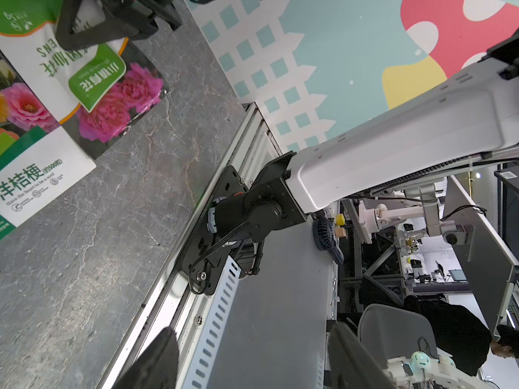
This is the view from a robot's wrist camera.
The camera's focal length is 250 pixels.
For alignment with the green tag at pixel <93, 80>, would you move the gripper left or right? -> Left.
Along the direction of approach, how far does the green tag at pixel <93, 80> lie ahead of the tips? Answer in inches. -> Approx. 8.2 inches.
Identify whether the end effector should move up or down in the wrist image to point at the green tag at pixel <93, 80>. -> Up.
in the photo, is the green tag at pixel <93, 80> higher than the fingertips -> Yes.
